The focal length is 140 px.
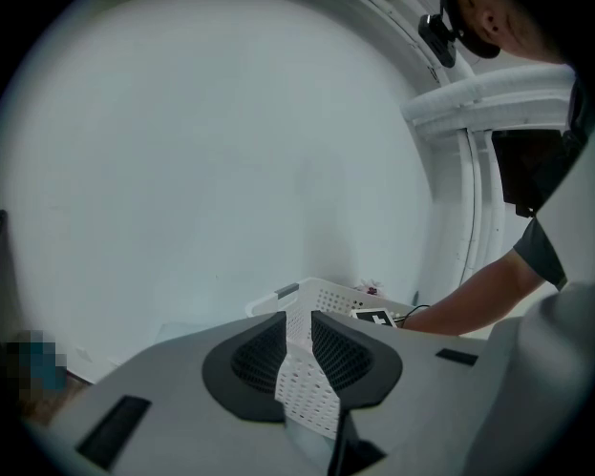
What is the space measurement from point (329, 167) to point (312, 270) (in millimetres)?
385

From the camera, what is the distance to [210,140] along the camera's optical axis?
335mm

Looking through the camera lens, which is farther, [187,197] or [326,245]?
[326,245]

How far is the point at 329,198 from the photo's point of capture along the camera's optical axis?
50.9 centimetres

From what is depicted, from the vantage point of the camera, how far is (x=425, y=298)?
0.893 meters

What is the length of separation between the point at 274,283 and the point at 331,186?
1.319 feet

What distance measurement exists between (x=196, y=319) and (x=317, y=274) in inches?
17.73

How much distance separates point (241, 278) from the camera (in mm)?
421

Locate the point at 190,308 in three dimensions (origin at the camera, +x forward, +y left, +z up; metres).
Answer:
(0.363, 0.335, -0.219)

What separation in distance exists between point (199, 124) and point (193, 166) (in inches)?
5.31

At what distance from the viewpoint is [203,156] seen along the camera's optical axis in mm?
336

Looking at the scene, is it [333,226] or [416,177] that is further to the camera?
[416,177]

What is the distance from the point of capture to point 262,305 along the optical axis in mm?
263

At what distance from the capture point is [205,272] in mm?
376

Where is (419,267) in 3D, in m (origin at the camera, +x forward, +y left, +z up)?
(0.913, -0.957, -0.228)

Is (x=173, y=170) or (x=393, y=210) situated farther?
(x=393, y=210)

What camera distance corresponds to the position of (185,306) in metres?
0.356

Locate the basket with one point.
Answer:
(329,297)
